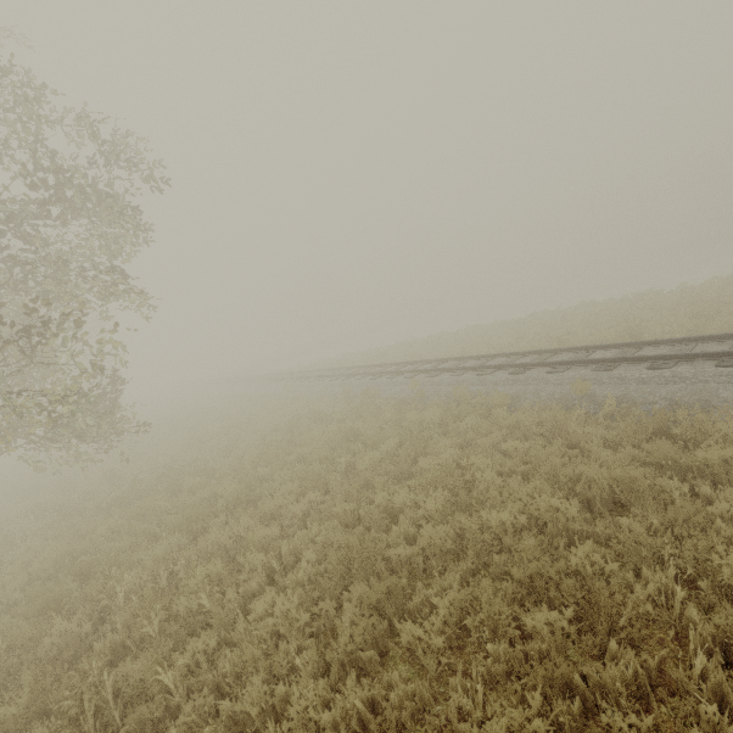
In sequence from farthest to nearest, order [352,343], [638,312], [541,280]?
[541,280] > [352,343] > [638,312]

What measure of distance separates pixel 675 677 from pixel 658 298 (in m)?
20.2

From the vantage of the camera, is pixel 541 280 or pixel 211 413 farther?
pixel 541 280

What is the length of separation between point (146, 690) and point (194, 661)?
0.63 metres

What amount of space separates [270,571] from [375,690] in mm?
3197

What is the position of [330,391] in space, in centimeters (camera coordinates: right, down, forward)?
(-172, 122, 1874)

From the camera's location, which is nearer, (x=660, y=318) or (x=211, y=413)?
(x=660, y=318)

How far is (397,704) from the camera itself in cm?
364

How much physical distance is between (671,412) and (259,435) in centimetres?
1245

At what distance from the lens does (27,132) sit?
7665mm

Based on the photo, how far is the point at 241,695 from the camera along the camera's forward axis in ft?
13.0

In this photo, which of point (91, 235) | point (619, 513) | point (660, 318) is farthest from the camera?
point (660, 318)

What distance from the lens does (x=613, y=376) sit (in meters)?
9.29

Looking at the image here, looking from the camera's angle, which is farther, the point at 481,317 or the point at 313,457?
the point at 481,317

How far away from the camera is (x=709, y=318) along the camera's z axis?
1285cm

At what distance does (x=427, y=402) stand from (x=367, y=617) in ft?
28.4

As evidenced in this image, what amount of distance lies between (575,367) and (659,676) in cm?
851

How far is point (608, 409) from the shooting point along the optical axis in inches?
312

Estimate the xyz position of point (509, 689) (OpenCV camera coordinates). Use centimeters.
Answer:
(135, 305, 362)

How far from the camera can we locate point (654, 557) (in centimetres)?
441

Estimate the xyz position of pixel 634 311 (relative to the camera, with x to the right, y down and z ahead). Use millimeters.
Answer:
(13298, -2723, 19201)

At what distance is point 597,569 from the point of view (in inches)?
170
